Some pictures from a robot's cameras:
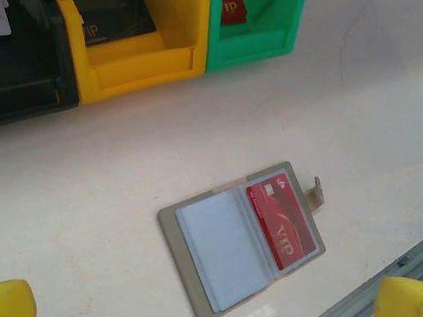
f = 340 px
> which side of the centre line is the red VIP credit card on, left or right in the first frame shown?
right
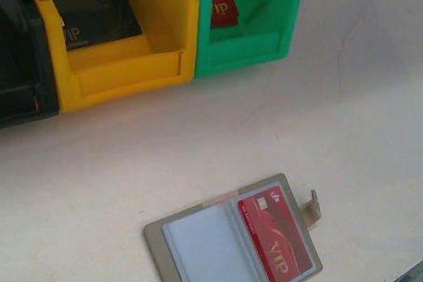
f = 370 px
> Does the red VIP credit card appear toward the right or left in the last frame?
right
